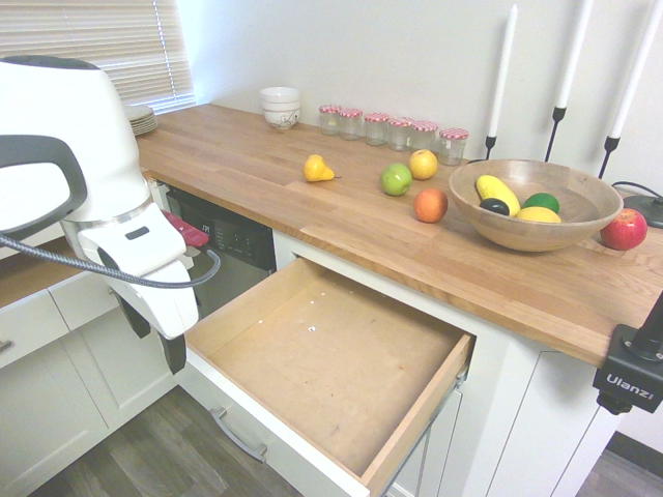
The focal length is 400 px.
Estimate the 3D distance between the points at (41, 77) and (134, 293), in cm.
21.3
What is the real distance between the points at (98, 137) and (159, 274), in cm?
13.1
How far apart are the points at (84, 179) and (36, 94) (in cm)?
7.0
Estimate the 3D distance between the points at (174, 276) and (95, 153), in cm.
12.9
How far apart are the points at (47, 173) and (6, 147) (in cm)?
2.9
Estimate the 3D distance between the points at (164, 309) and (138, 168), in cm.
14.1
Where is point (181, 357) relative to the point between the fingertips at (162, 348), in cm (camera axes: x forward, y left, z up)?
-3.5, -3.9, -0.3
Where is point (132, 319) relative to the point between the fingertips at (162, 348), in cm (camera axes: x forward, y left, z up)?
-0.3, 3.8, 3.9
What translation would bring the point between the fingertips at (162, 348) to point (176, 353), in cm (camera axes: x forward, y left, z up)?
-4.7, -3.7, 0.5
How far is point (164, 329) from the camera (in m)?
0.40
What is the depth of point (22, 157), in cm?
29.5
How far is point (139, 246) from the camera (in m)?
0.37
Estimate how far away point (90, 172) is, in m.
0.35
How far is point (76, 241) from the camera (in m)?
0.39
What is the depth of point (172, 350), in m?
0.47
